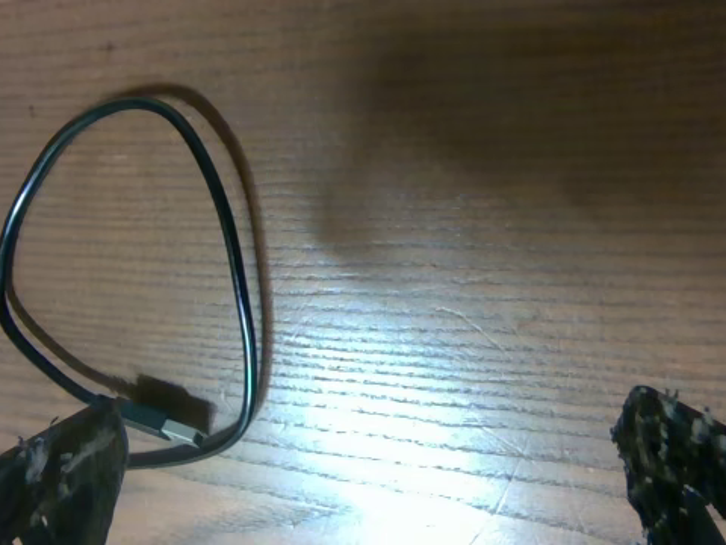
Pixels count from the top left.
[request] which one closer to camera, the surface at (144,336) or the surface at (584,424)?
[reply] The surface at (584,424).
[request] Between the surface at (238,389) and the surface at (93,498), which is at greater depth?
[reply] The surface at (238,389).
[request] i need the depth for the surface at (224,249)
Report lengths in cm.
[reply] 16.5 cm.
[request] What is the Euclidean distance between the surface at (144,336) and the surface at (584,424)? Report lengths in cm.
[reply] 15.3 cm.
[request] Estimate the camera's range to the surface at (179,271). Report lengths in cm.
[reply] 17.0 cm.
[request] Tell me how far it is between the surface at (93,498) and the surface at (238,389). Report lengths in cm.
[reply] 8.9 cm.
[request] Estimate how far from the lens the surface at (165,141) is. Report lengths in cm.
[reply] 16.3 cm.
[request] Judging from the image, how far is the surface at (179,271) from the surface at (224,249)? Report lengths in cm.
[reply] 1.9 cm.
